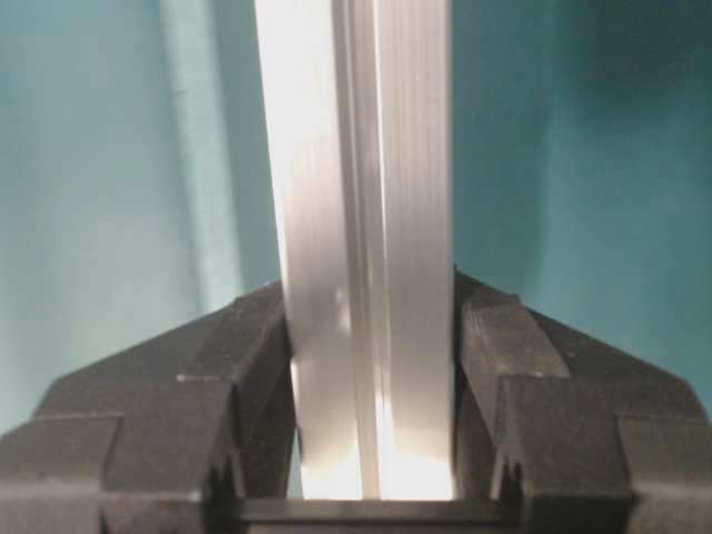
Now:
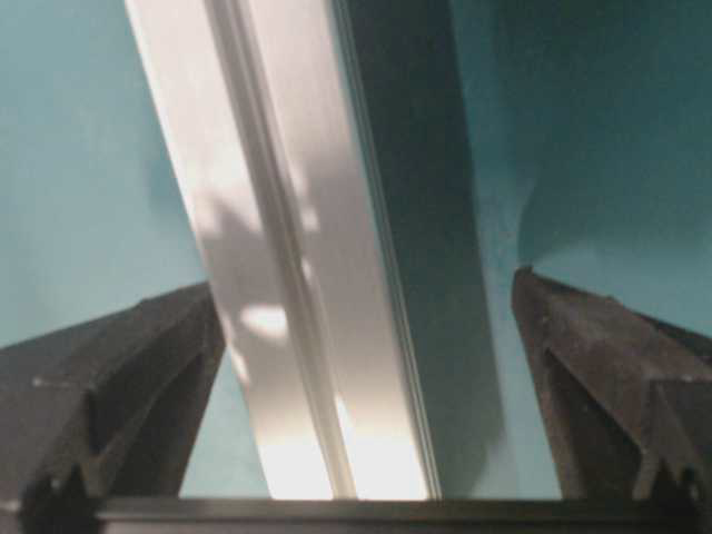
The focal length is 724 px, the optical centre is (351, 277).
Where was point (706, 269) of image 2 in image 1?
[550, 249]
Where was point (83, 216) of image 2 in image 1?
[102, 134]
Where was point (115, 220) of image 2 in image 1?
[125, 142]
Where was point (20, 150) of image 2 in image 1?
[64, 77]
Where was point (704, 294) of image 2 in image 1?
[547, 267]
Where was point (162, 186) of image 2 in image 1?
[166, 122]
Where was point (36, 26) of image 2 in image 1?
out of view
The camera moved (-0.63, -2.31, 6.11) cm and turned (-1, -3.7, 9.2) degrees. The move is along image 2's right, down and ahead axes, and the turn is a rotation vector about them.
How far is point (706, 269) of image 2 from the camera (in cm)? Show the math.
Match in image 1: (550, 249)
Lens distortion: small
With the camera's turn undone = (550, 249) rotated by (1, 3.7, -9.2) degrees = (593, 200)
Parallax in x = 593 − 706 = -113 px
Pixels from centre = 593 − 351 = 242 px
Depth = (focal length × move right − pixels from centre × move ahead) / parallax = (724 × (-0.63) − 242 × 6.11) / (-113) = (-456.12 − 1478.62) / (-113) = -1934.74 / (-113) = 17.1 cm
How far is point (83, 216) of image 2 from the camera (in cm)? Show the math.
Match in image 1: (102, 134)
Lens distortion: small
With the camera's turn undone = (102, 134) rotated by (1, 3.7, -9.2) degrees = (132, 161)
Parallax in y = 161 − 216 = -55 px
Pixels from centre = 161 − 277 = -116 px
Depth = (focal length × move down − pixels from centre × move ahead) / parallax = (724 × (-2.31) − (-116) × 6.11) / (-55) = (-1672.44 − (-708.76)) / (-55) = -963.68 / (-55) = 17.5 cm
